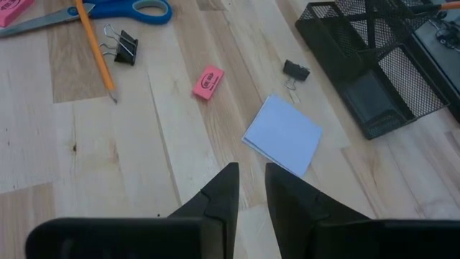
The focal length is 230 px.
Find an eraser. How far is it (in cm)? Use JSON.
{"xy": [205, 87], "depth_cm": 26.1}
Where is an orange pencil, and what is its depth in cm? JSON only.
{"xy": [104, 71], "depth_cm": 23.8}
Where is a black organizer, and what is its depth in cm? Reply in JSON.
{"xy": [355, 31], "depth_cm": 33.3}
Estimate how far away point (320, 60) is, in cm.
33.3
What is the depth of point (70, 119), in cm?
21.5
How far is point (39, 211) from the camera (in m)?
0.181
